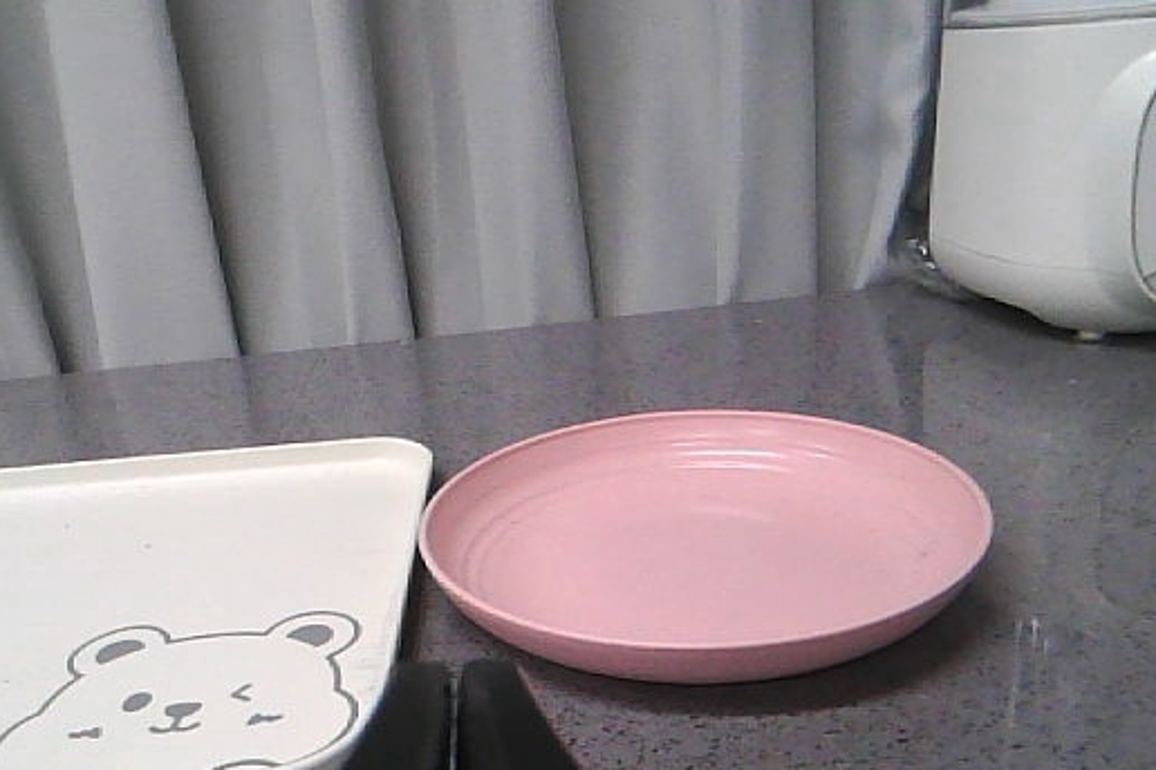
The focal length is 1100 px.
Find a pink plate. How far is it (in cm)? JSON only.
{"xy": [693, 547], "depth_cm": 42.1}
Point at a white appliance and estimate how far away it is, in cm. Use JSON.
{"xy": [1051, 182], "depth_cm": 58.2}
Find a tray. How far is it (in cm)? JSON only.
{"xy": [146, 630], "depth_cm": 41.6}
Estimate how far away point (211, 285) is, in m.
0.78
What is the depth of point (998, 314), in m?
0.68
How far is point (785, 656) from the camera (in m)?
0.32
